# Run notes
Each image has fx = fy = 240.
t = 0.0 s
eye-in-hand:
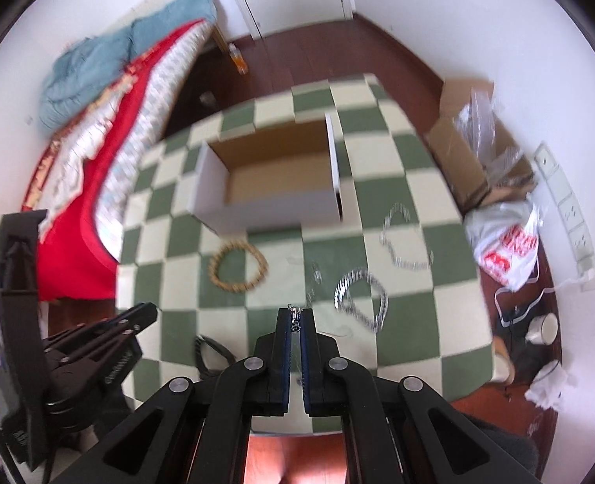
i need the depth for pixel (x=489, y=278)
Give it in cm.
Roughly 58.0 centimeters.
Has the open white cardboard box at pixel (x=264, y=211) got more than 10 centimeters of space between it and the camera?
Yep.
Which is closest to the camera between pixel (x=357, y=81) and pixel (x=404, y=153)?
Pixel (x=404, y=153).
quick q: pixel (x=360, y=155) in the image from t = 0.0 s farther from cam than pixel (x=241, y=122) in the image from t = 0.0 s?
Nope.
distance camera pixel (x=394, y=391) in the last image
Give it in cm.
Roughly 6.3 centimeters.
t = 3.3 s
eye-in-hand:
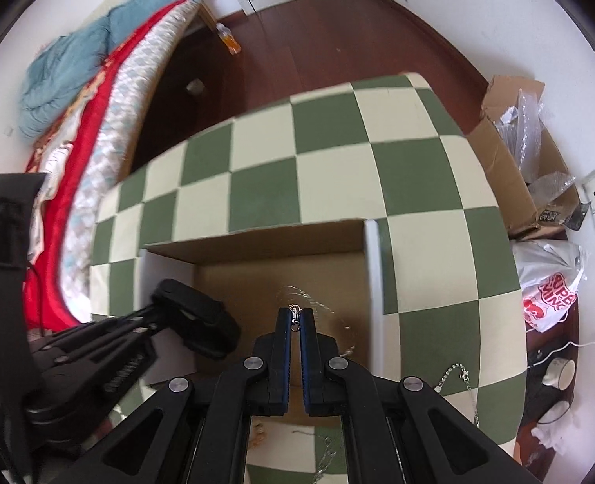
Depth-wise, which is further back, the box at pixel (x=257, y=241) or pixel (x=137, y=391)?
Pixel (x=137, y=391).
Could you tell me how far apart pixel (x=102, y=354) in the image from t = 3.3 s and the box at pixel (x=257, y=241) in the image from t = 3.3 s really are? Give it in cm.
Roughly 12.3 centimeters.
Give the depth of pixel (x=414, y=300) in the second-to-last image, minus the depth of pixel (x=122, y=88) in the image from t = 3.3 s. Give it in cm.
-22.6 centimeters.
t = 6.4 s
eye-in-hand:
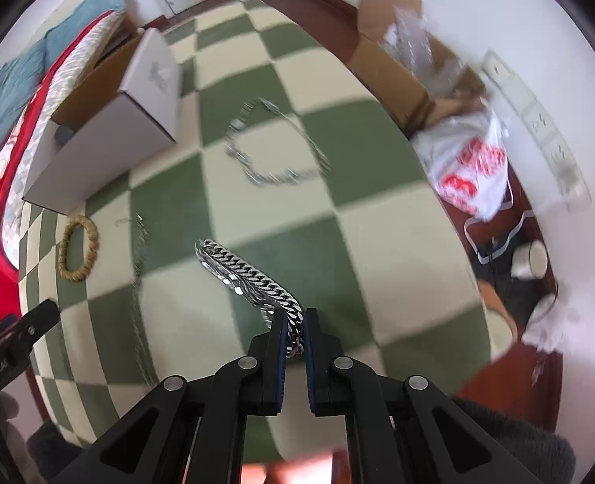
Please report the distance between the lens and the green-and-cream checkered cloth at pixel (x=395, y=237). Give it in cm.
Roughly 13.2 centimeters.
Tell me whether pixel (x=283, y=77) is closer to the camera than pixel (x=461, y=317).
Nope.
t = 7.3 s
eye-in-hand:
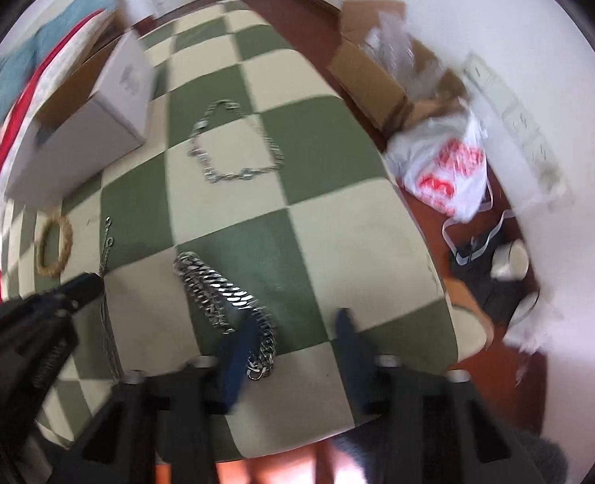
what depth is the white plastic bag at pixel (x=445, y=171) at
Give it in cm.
Roughly 43.7 centimeters.
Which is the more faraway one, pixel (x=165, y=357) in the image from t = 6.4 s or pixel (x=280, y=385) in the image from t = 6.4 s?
Pixel (x=165, y=357) in the image from t = 6.4 s.
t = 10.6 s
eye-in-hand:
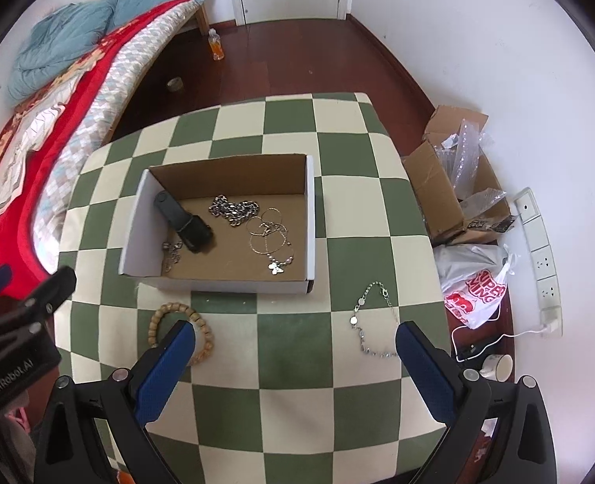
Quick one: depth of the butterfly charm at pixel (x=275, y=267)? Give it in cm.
Roughly 25.0 centimeters.
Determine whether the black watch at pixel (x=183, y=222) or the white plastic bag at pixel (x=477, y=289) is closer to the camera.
The black watch.
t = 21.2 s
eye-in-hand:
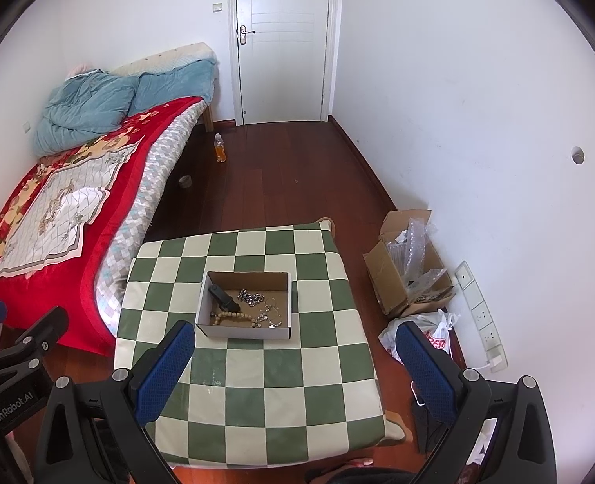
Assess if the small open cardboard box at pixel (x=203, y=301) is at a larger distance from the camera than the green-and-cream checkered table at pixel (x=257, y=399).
Yep.
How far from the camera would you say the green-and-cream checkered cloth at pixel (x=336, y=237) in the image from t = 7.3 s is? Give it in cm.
Roughly 13.6 centimeters.
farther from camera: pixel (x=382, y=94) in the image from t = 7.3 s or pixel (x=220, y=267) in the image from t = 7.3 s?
Pixel (x=382, y=94) in the image from t = 7.3 s.
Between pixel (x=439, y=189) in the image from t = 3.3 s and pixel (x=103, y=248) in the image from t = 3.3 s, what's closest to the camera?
Pixel (x=439, y=189) in the image from t = 3.3 s.
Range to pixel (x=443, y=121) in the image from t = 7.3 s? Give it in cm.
Roughly 43.9 centimeters.
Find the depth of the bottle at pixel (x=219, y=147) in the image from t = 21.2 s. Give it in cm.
Roughly 161.5 centimeters.
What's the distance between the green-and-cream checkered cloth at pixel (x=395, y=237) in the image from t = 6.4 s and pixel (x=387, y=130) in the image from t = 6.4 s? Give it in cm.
Roughly 7.7 centimeters.
